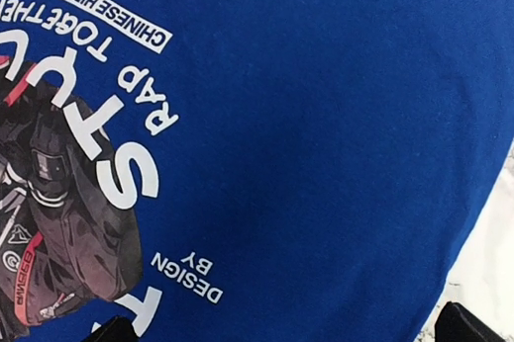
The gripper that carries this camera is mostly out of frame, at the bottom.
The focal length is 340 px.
Give the lateral move that would center the gripper on the blue t-shirt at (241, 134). Reply in plain English.

1.7 centimetres to the left to line up with the blue t-shirt.

Along the approach direction, how far is the blue t-shirt past the fingertips? Reply in plain English.

About 8.3 centimetres, forward only.

